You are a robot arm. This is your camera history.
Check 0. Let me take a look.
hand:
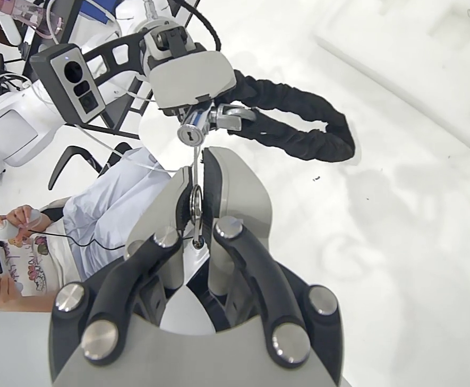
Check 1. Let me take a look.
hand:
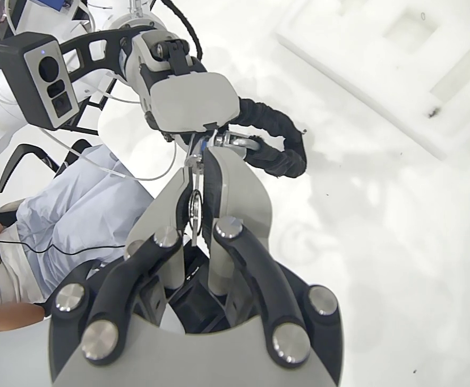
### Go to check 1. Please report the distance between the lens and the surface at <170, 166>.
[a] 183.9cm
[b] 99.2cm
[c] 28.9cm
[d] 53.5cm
d

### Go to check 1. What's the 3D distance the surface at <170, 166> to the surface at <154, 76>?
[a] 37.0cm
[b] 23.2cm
a

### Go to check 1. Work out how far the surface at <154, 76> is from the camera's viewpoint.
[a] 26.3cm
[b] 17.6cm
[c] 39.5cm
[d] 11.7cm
b

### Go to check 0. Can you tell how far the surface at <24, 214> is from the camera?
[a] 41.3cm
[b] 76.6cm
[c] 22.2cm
b

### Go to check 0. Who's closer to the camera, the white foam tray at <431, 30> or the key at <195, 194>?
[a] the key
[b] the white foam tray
a

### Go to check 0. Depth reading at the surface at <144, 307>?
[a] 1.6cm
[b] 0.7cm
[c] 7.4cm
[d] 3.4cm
c

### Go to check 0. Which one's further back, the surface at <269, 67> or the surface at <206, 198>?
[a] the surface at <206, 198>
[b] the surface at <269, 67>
b

